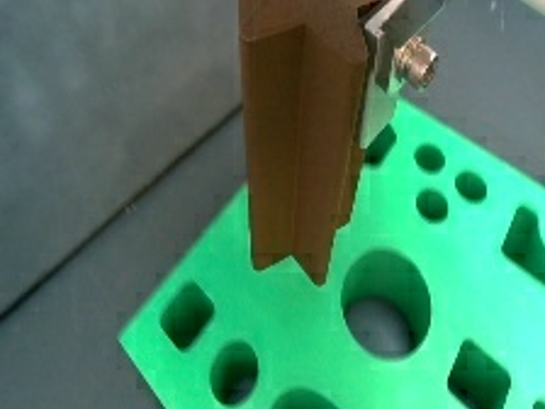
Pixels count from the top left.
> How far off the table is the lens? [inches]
roughly 10.3 in
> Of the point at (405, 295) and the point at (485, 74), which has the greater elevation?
the point at (405, 295)
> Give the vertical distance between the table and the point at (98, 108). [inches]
roughly 2.1 in
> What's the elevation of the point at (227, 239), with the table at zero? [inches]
roughly 1.9 in
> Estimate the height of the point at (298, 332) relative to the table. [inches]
roughly 1.9 in
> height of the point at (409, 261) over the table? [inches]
roughly 1.9 in
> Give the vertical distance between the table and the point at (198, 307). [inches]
roughly 1.2 in
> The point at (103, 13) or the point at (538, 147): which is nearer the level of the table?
the point at (538, 147)
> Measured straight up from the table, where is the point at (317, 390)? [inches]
roughly 1.9 in
